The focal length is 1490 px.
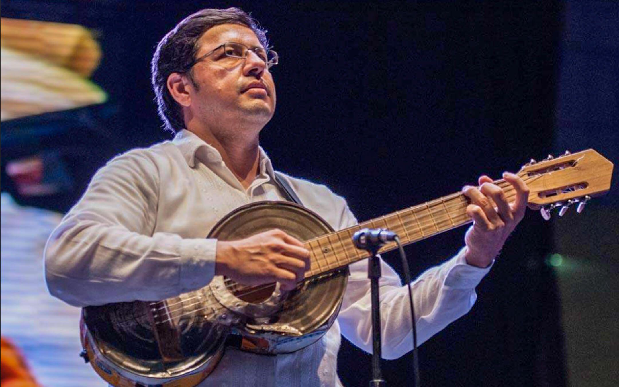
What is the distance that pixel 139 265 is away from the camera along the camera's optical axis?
14.3 feet

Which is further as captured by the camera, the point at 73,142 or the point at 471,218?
the point at 73,142

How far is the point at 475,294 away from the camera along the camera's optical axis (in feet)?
17.5

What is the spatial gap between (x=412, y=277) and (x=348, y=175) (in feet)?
2.28

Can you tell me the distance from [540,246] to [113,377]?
4.44 meters

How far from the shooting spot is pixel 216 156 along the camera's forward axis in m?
5.66

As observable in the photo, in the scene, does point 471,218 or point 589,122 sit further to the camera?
point 589,122

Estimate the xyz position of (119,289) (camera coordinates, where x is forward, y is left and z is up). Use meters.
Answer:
(4.41, 0.56, -0.29)

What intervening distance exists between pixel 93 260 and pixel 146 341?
1.04 feet

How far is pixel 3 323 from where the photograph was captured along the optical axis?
7.14 m

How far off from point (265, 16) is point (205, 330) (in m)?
4.27

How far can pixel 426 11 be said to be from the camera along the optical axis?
8.90 metres

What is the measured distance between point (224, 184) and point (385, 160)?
322 centimetres

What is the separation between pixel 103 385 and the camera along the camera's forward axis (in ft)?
24.2

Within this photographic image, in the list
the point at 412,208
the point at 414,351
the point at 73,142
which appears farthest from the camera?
the point at 73,142

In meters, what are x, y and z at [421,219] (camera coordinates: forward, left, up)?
(5.20, -0.39, -0.09)

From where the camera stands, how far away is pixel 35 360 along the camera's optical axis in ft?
23.5

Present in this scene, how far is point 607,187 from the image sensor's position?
5.09 metres

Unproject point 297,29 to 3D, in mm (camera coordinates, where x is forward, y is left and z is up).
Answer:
(8742, 73, 962)

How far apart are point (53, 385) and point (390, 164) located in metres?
2.54

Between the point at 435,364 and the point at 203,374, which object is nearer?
the point at 203,374

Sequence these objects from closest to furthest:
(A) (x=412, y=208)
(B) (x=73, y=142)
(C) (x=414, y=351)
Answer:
(C) (x=414, y=351) < (A) (x=412, y=208) < (B) (x=73, y=142)

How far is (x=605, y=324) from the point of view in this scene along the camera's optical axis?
8.38m
